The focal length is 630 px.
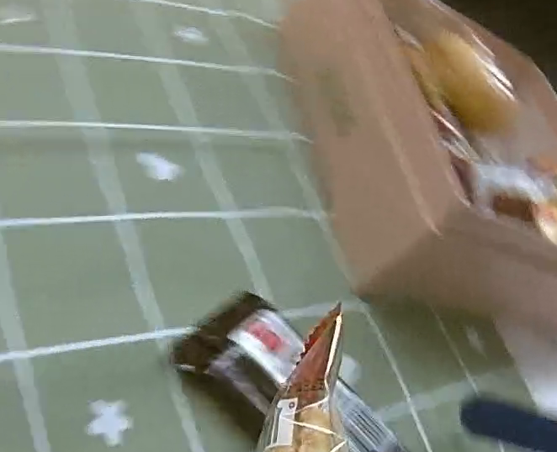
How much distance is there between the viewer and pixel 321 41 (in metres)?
0.33

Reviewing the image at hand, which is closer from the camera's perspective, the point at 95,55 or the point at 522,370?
the point at 95,55

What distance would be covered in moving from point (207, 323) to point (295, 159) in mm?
115

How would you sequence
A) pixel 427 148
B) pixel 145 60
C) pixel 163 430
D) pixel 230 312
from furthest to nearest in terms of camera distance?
pixel 145 60
pixel 427 148
pixel 230 312
pixel 163 430

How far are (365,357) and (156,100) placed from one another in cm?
14.5

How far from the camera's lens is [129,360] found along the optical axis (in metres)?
0.19

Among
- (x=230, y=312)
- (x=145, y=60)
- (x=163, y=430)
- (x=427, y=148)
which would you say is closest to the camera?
(x=163, y=430)

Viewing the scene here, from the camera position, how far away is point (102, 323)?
0.641 ft

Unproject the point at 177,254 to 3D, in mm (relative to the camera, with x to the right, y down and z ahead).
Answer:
(-37, 10, 230)

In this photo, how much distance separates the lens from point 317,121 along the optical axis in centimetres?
32.3

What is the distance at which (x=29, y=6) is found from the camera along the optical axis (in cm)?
26.9

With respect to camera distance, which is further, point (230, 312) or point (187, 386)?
point (230, 312)

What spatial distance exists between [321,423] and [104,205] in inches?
5.03

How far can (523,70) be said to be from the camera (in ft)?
1.44

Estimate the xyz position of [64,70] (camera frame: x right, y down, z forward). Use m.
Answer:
(-0.091, -0.070, 0.256)

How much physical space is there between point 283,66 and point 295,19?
0.113 feet

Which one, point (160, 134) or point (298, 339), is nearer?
point (298, 339)

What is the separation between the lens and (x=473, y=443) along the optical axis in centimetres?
25.9

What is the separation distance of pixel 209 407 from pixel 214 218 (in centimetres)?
8.2

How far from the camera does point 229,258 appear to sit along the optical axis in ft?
0.80

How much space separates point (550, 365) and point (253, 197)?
202 millimetres

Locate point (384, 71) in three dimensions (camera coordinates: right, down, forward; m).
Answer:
(0.049, -0.074, 0.287)

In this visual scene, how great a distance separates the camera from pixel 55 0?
11.06 inches
